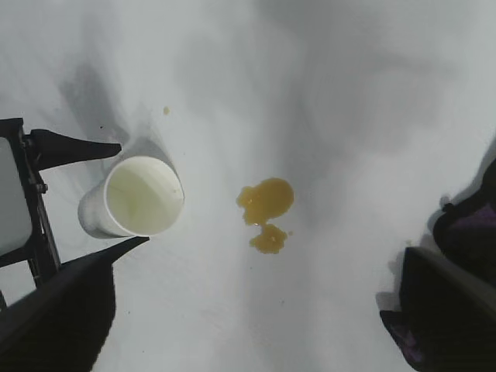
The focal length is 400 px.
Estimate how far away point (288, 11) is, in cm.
28.4
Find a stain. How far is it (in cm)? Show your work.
Position in the image: (267, 201)
Edges: (260, 183), (281, 248)
Size in the image = sqrt((281 - 260)**2 + (248 - 183)**2) = 68 px
Actual size ~ 5.3 cm
Distance = focal length * actual size / size in the image = 400 * 5.3 / 68 = 31.2 cm
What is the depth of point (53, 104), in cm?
44.4
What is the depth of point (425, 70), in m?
0.24
